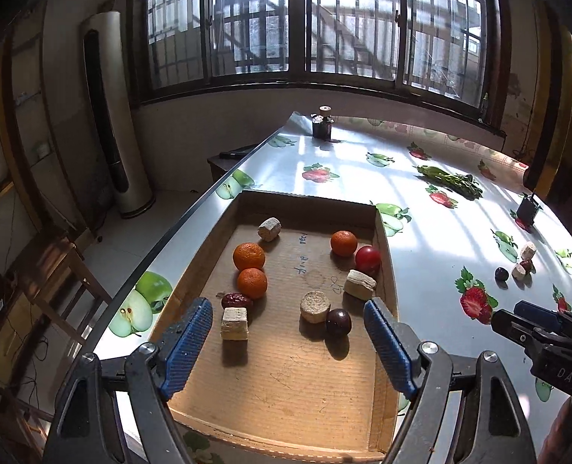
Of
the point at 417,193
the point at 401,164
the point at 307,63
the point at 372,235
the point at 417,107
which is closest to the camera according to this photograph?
the point at 372,235

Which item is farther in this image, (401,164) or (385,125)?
(385,125)

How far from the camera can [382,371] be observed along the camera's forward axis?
164 millimetres

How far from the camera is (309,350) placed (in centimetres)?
19.4

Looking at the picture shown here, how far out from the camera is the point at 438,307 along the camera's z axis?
0.22 m

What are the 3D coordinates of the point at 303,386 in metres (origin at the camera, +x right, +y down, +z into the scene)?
(0.015, 0.132, 0.167)

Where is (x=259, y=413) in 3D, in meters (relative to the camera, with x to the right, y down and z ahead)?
(-0.022, 0.151, 0.148)

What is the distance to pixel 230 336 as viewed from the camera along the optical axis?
0.19 m

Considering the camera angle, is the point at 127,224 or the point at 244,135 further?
the point at 127,224

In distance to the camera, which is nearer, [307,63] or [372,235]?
[372,235]

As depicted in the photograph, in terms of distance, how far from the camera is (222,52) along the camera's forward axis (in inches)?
47.31

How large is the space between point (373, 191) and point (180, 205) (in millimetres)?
1667

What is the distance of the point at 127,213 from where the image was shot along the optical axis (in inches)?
63.49

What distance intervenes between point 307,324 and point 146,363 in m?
0.17

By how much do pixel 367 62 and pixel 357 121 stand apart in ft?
2.71

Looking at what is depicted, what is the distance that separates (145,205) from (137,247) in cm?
48.4

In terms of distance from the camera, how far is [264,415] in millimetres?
147

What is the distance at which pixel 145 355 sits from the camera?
0.212 ft

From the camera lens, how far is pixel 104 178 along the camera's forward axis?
1467 mm

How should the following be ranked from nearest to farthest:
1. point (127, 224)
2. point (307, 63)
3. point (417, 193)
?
1. point (417, 193)
2. point (307, 63)
3. point (127, 224)

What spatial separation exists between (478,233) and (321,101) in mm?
1135

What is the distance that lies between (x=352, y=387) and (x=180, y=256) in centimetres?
24.3

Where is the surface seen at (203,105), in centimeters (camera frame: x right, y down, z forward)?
(-55.2, -85.2, 132.0)
